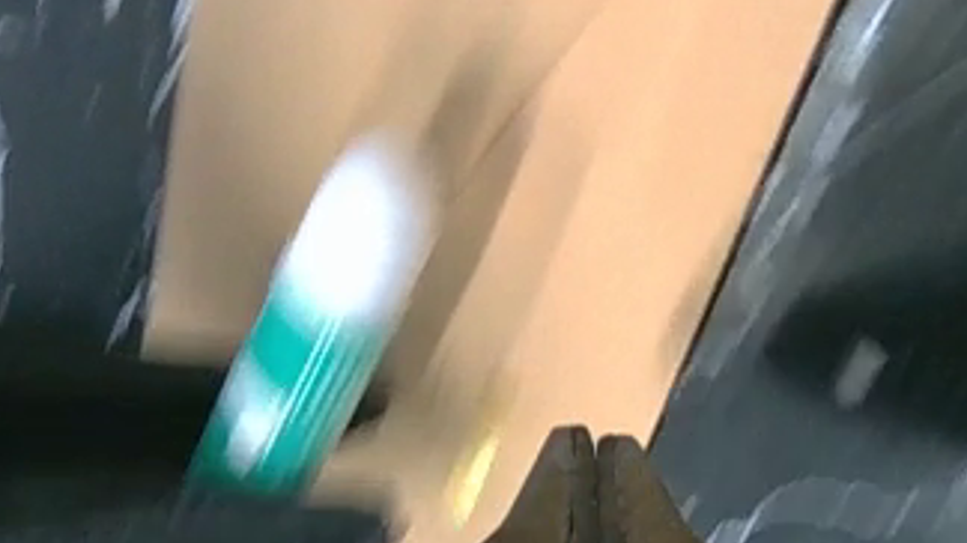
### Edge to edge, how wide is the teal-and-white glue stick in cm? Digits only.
1.8

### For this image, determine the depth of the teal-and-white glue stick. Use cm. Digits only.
15.4

